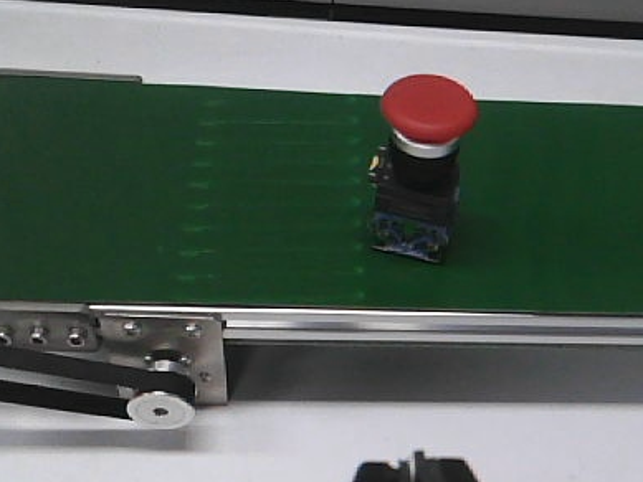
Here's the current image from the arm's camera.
Ignore everything else; how wide is the red button @ (430,109), in centimetres? Tell me briefly. -> About 3.9 cm across.
Please identify which of the green conveyor belt and the red button @ (430,109) is nearest the camera. Answer in a sentence. -> The nearer one is the red button.
